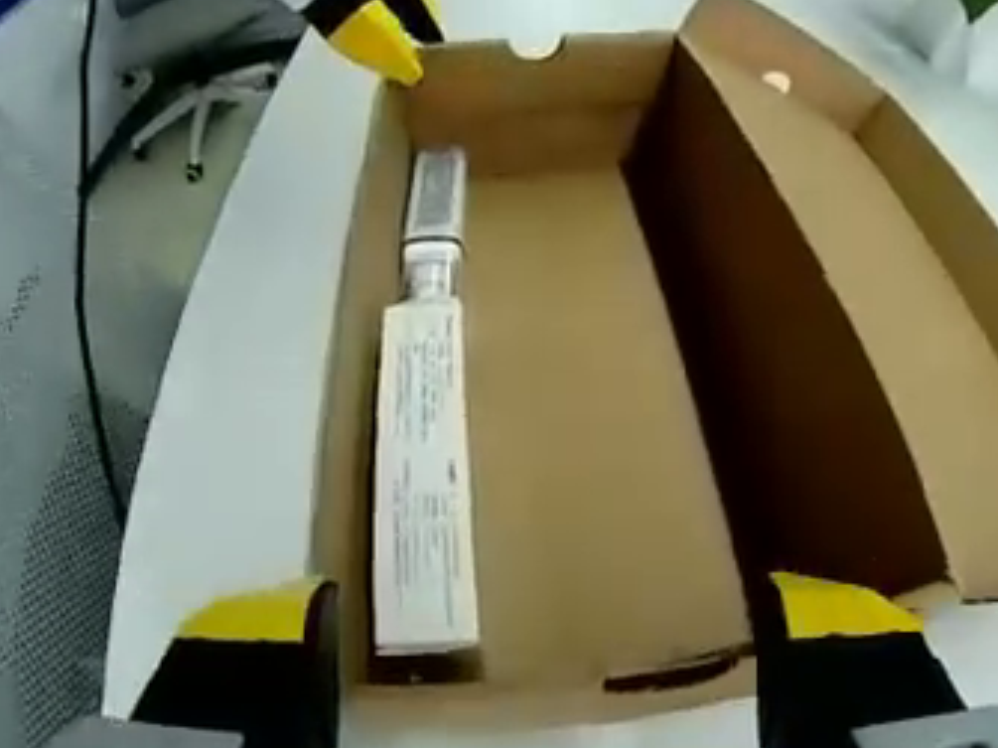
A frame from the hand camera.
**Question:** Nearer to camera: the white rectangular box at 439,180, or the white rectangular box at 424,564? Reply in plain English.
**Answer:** In this photo, of the white rectangular box at 439,180 and the white rectangular box at 424,564, the one closer to the camera is the white rectangular box at 424,564.

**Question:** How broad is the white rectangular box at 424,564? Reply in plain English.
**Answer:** The white rectangular box at 424,564 has a width of 1.0 inches.

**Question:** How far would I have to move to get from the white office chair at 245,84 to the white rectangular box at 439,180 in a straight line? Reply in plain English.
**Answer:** distance from the white office chair at 245,84 to the white rectangular box at 439,180 is roughly 73.8 inches

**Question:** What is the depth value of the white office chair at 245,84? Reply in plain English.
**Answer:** From the viewpoint of this photo, the white office chair at 245,84 is 70.7 inches away.

